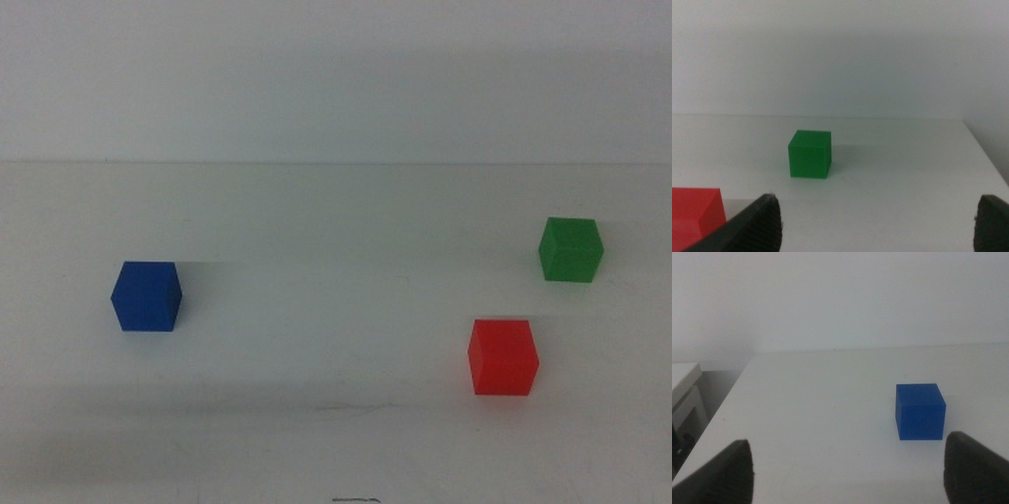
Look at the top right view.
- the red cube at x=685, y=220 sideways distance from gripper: 7.0in left
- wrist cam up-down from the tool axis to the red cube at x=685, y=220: 4.8in down
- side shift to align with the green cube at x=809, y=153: 3.2in left
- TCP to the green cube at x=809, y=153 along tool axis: 12.4in
